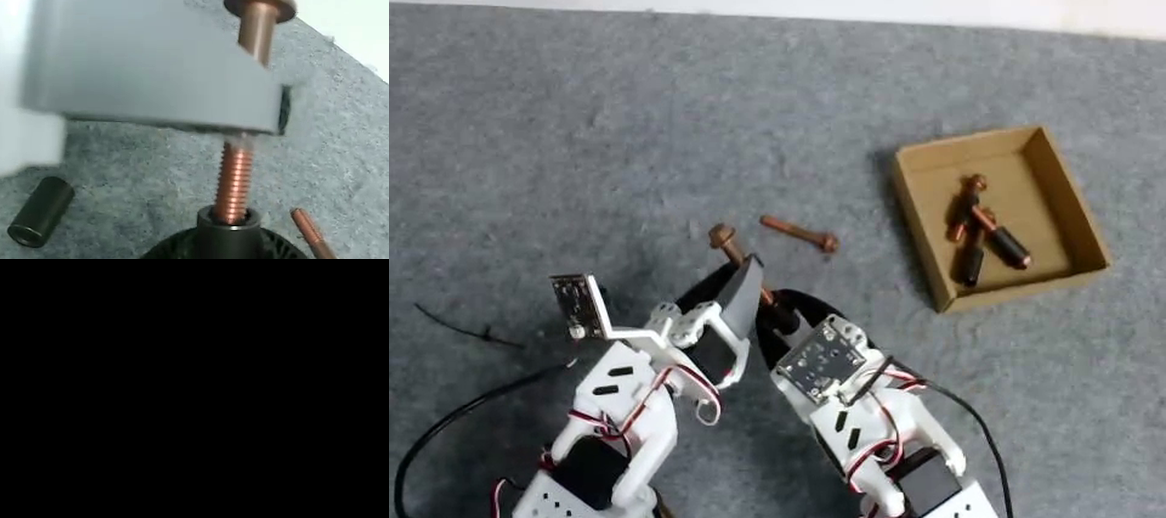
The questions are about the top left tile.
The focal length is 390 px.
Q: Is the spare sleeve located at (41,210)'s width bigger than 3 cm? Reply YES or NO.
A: NO
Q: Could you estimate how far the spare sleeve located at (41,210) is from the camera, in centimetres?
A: 19 cm
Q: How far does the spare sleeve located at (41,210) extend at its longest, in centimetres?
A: 4 cm
